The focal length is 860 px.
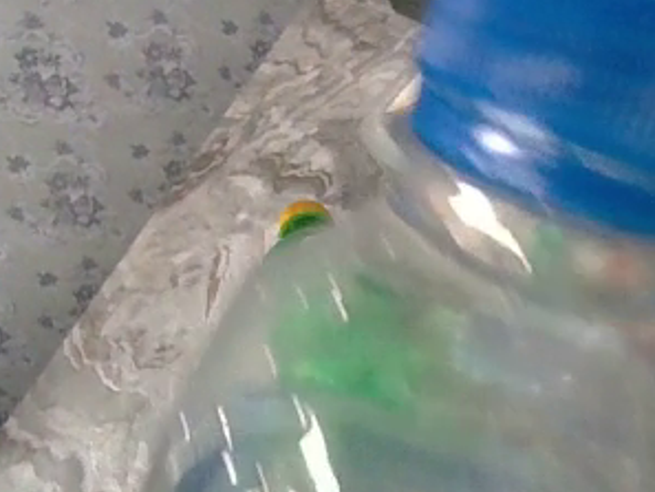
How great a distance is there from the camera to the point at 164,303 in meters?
0.56

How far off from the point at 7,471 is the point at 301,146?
286 mm

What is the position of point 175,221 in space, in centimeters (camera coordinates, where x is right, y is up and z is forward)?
(-10.1, 1.5, 60.3)

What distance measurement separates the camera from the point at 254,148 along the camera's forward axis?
58.6cm

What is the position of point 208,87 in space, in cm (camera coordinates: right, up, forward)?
(-8.8, 11.8, 67.7)

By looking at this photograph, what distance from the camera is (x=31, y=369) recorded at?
0.66m

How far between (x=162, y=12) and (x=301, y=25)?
9.9 centimetres

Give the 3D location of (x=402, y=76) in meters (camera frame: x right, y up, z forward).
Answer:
(0.046, 0.100, 0.520)

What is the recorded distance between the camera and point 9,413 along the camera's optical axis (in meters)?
0.65

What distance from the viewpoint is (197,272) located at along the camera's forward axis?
1.815 feet

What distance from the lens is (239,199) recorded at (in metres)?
0.57

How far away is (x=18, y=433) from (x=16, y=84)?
0.23 meters

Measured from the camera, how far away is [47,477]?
1.783 ft

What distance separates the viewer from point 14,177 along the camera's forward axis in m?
0.62

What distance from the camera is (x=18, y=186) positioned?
2.035ft

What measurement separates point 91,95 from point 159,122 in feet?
0.17
